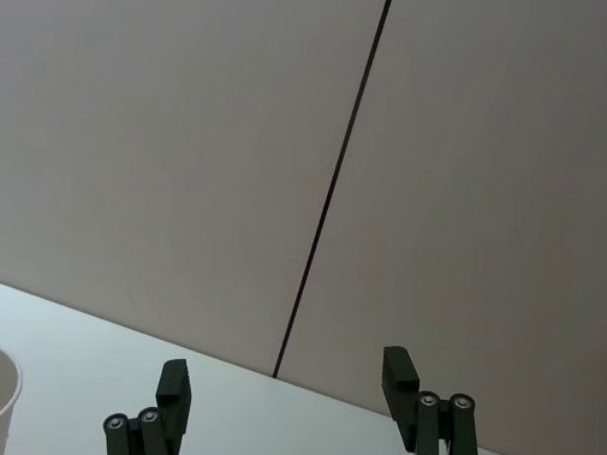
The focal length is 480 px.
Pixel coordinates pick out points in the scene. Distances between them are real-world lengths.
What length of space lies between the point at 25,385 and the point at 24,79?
291 mm

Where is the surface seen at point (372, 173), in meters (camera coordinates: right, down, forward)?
(0.059, -0.047, 0.415)

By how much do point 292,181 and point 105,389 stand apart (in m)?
0.246

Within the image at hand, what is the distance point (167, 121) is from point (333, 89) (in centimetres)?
15.7

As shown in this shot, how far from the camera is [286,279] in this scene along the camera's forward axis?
0.470 meters

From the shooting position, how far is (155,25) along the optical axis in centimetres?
40.4

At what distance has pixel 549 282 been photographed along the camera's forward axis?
419 millimetres

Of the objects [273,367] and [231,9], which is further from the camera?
[273,367]

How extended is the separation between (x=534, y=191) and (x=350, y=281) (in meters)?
0.175

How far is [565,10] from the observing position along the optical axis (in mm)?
344

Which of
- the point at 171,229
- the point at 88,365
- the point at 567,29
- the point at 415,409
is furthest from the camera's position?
the point at 171,229

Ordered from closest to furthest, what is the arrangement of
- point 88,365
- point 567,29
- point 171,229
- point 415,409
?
point 415,409, point 567,29, point 88,365, point 171,229

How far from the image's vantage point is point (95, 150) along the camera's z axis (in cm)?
46.0

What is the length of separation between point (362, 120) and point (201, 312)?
26.3 cm

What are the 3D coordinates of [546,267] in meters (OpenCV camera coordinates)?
(0.205, 0.034, 0.414)

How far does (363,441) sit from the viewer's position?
0.430m

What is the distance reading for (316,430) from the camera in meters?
0.425

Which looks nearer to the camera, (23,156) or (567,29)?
(567,29)

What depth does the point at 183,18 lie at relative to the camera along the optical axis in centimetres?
39.8

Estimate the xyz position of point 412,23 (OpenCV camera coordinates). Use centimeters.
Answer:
(8.3, -15.6, 36.6)

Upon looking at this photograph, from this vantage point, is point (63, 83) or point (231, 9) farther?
point (63, 83)

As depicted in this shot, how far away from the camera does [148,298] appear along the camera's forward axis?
51.1 centimetres

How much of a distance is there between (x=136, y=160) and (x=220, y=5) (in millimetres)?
166
